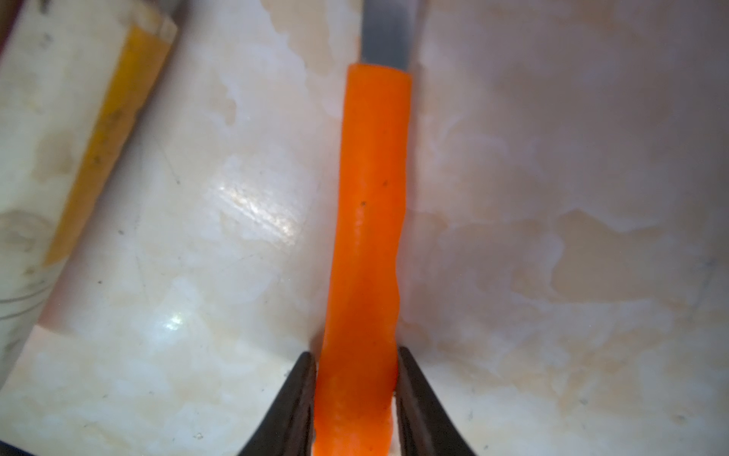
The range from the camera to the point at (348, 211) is 7.4 centimeters.
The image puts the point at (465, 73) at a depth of 6.9 centimeters.
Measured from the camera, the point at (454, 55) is 6.7 centimeters away.
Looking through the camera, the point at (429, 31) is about 6.6 centimeters away.
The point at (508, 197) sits 7.8 centimeters from the camera.
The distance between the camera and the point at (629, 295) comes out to 8.6 centimeters.
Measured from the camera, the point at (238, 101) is 7.2 centimeters away.
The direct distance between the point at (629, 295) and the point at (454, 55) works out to 9.4 centimeters.
